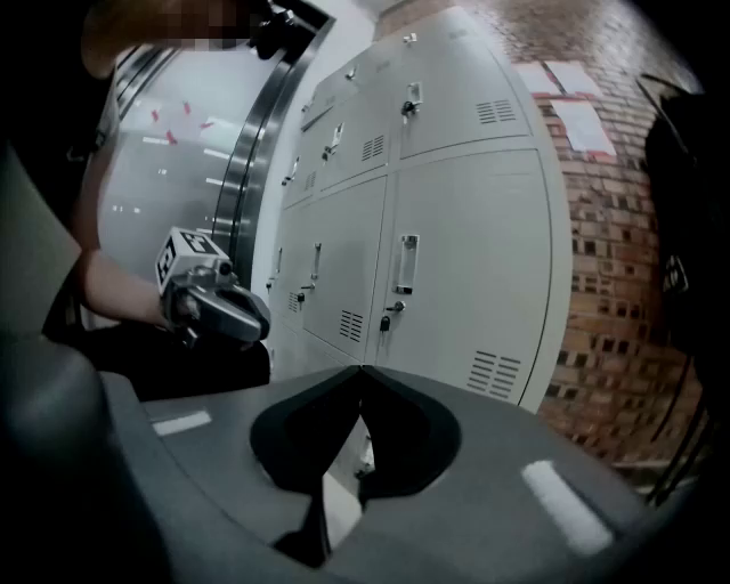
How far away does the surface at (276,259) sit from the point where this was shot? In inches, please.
Maybe 28 in.
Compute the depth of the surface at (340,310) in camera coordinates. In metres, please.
It's 0.43 m away.
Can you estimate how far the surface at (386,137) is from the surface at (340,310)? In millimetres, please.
About 456 mm, straight-line.
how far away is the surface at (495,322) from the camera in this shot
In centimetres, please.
Looks like 22 cm.
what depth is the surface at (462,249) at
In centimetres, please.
Close to 26 cm.
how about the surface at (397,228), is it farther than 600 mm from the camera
no
